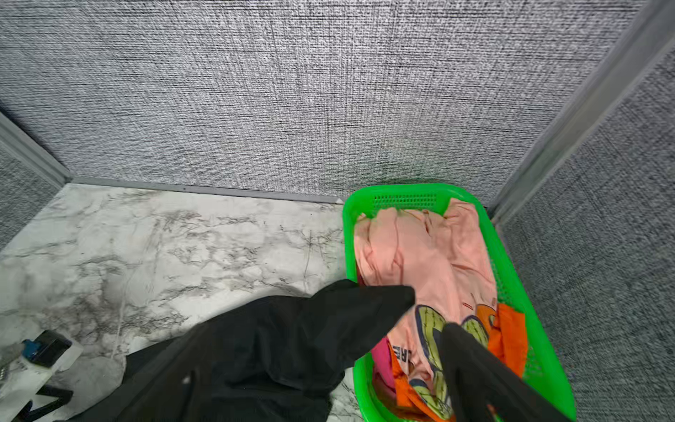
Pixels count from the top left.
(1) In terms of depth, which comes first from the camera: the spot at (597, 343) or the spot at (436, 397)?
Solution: the spot at (436, 397)
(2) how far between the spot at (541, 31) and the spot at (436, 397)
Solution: 46.8 centimetres
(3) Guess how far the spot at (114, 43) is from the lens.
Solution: 38.1 centimetres
